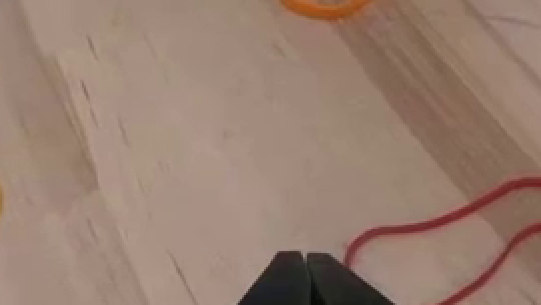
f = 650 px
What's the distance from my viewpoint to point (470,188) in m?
The camera is 0.222 metres from point (470,188).
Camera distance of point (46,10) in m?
Point (46,10) sits about 0.292 metres away.
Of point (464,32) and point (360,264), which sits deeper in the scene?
Point (464,32) is more distant.
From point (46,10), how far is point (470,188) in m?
The distance is about 0.199 metres.
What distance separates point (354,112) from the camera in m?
0.243 metres, roughly.
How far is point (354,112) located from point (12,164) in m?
Just about 0.136 metres.
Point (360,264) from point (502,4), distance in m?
Roughly 0.122 metres.
